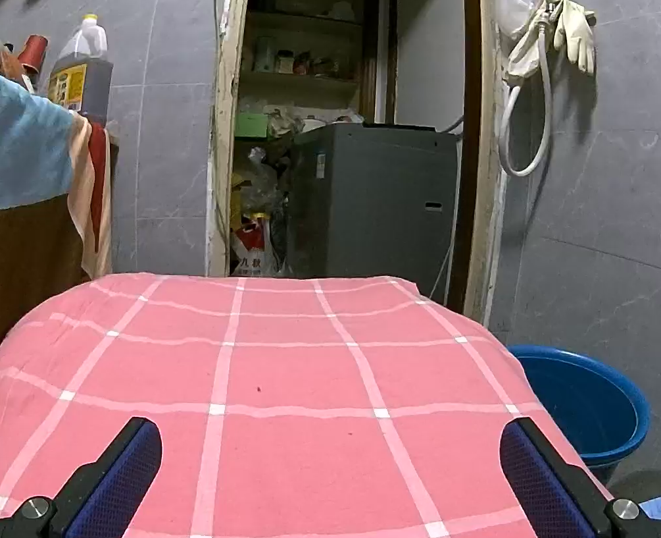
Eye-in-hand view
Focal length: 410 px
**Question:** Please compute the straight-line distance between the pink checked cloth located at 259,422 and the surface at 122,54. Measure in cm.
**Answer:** 84.8 centimeters.

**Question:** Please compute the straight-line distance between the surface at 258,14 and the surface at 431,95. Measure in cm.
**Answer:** 108.9 centimeters.

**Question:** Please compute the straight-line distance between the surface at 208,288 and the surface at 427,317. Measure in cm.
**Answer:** 27.6 centimeters.

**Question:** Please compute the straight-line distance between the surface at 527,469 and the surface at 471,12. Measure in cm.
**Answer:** 130.9 centimeters.

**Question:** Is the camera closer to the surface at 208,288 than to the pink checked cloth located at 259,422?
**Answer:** No.

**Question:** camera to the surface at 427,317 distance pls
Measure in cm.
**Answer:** 41.6 centimeters.

